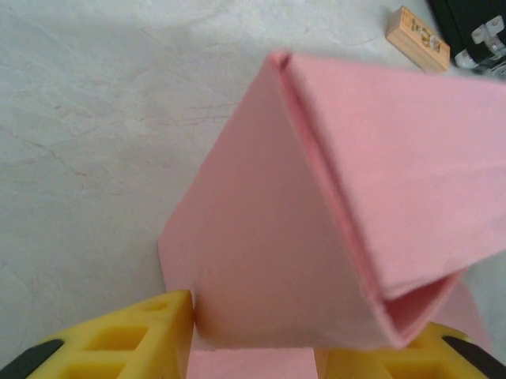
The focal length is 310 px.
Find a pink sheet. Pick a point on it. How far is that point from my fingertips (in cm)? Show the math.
Where the fingertips would meet: at (251, 307), depth: about 9.3 cm
Pink sheet: at (334, 212), depth: about 4.4 cm
Forward = object depth - fingertip depth = 4.4 - 9.3 = -4.9 cm
Right of the fingertips: about 1.1 cm
Down from the fingertips: about -3.2 cm
Straight-line distance = sqrt(forward^2 + right^2 + down^2) = sqrt((-4.9)^2 + 1.1^2 + (-3.2)^2) = 6.0 cm
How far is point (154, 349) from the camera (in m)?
0.061
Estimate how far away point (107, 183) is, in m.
0.126
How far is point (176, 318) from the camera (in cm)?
7.5
